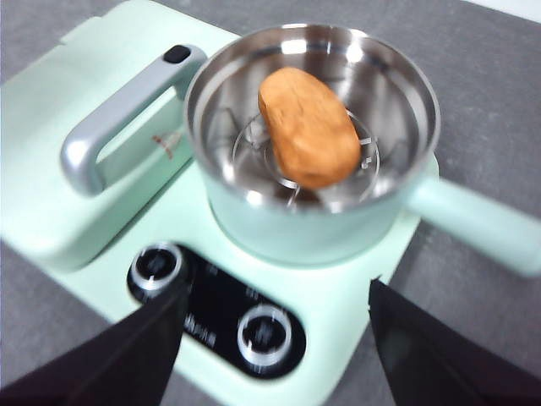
What's the distance from my viewpoint to the potato? Answer in centimeters.
Answer: 23.1
How far must I translate sideways so my jaws align with the potato? Answer in centimeters.
Answer: 2.3 to the right
